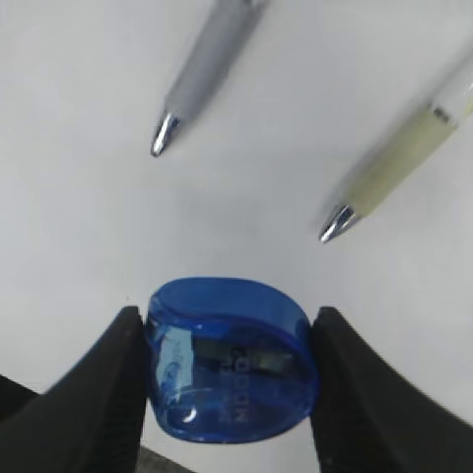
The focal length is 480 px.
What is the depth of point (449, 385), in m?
0.206
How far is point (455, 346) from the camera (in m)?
0.198
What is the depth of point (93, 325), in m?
0.202
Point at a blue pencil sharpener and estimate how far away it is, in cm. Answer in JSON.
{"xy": [232, 357], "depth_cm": 10.4}
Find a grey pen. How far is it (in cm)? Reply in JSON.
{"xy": [199, 73], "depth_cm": 14.9}
